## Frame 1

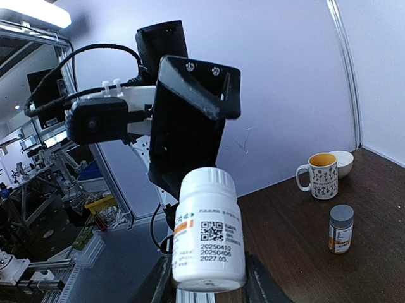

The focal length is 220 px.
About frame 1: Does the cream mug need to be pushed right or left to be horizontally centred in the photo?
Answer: left
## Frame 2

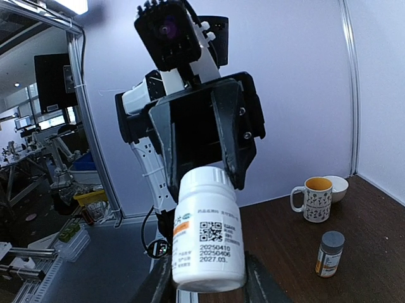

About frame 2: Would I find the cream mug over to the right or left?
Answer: right
